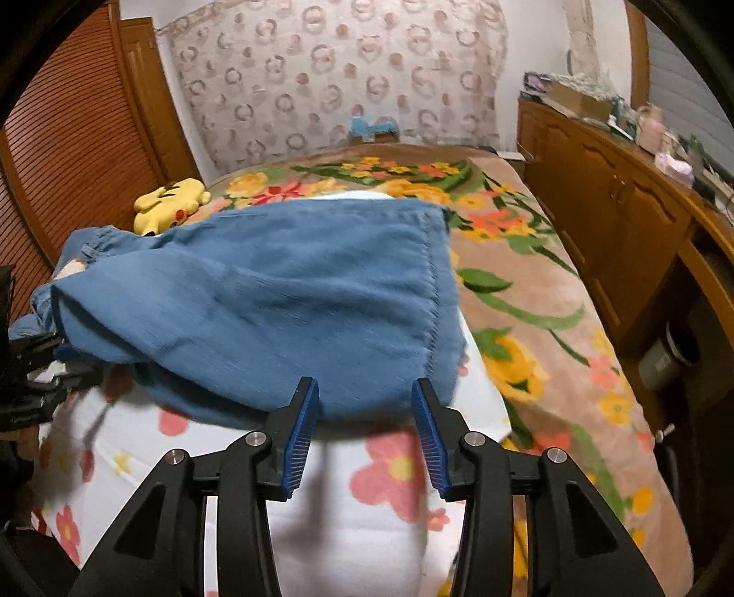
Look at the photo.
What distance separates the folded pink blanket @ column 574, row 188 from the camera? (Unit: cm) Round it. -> No folded pink blanket in this image
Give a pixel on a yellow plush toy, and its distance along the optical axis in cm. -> column 170, row 202, 92 cm
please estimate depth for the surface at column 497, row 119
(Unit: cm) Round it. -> 143
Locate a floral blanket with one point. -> column 528, row 293
